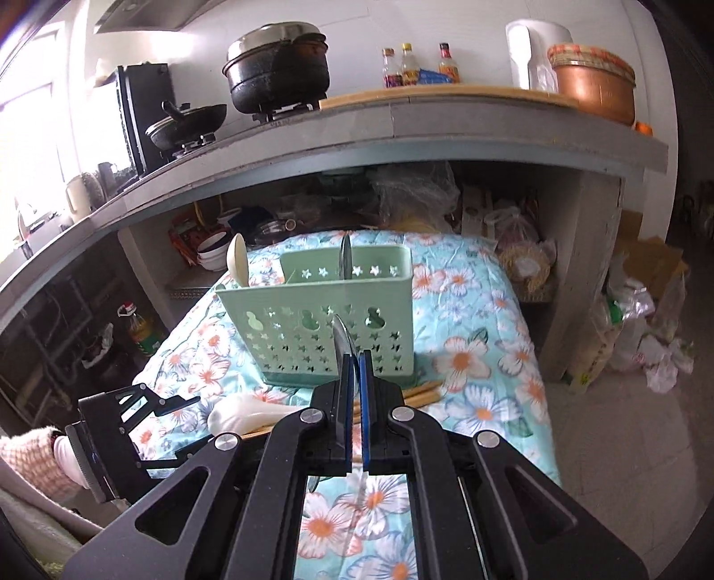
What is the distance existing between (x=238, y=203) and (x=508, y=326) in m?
1.264

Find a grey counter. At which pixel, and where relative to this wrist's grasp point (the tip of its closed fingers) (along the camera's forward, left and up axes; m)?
(401,130), offset (0.257, -0.077, 0.305)

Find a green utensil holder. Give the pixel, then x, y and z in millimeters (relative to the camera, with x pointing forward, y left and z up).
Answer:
(321, 312), at (239, 28, -16)

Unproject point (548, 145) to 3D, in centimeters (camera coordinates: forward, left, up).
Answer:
(32.6, -33.0, 25.3)

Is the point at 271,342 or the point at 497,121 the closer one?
the point at 271,342

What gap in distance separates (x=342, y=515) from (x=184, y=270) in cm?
112.0

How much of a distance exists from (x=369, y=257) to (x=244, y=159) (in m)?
0.386

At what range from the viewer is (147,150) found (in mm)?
813

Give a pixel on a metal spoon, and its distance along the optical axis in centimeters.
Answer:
(346, 258), 21.7 centimeters

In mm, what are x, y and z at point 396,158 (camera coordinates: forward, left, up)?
(458, -78, 252)

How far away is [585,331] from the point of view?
1.875ft

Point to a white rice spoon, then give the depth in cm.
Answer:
(241,415), 27.2 cm

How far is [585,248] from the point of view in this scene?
17.70 inches

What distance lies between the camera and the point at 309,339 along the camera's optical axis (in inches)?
10.35

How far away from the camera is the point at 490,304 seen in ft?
1.160

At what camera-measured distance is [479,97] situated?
31.7 cm

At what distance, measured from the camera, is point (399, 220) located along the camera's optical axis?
702 millimetres

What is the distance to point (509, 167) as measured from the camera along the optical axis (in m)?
0.765

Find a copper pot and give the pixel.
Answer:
[593, 89]

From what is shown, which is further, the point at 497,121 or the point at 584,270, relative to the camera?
the point at 584,270

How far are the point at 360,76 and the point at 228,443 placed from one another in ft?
3.564
